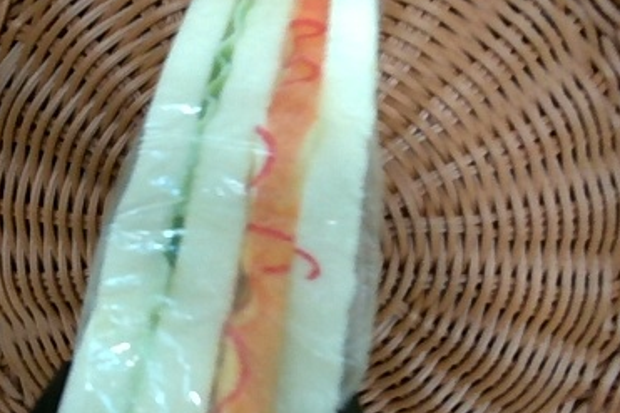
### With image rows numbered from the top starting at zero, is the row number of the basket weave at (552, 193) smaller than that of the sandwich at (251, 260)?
yes

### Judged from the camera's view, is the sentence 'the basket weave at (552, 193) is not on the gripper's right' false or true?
false

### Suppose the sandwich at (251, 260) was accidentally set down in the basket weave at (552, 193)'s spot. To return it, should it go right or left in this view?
left

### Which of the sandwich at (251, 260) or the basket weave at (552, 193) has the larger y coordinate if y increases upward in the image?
the basket weave

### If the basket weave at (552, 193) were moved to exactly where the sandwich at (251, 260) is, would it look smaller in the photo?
no

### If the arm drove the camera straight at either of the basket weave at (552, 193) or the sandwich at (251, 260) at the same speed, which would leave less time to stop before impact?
the sandwich

